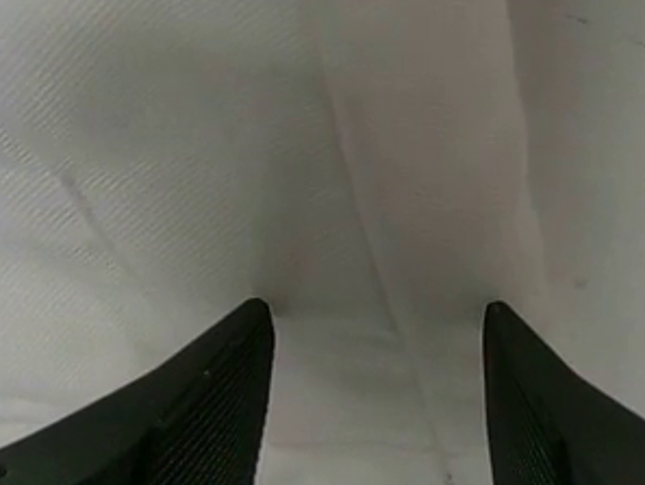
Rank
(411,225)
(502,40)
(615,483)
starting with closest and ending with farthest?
(615,483) < (502,40) < (411,225)

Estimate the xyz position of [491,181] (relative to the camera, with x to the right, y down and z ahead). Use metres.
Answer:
(0.030, -0.011, 0.149)

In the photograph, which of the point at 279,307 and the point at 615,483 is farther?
the point at 279,307

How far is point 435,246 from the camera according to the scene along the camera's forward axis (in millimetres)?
161

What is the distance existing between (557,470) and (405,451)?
13.7 cm

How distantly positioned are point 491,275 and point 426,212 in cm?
2.1

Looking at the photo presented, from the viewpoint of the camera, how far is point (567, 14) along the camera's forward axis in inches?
4.94

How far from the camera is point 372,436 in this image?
209 mm

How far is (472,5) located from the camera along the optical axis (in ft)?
0.409

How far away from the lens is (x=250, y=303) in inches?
6.05

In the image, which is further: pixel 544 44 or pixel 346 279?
pixel 346 279

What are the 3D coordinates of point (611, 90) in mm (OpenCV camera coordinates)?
(47, -25, 134)

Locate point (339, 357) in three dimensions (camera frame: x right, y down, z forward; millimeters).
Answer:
(4, 25, 188)

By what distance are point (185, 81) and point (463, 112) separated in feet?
0.148

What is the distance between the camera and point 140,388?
0.349 feet

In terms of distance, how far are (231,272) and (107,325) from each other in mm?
34

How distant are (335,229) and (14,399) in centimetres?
9.8

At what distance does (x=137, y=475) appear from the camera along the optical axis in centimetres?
8.1

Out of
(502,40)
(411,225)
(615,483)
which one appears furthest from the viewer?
(411,225)

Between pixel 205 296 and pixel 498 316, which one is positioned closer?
pixel 498 316

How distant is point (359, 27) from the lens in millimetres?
128

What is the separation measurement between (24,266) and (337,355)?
6.7cm

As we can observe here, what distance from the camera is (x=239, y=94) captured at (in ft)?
0.457
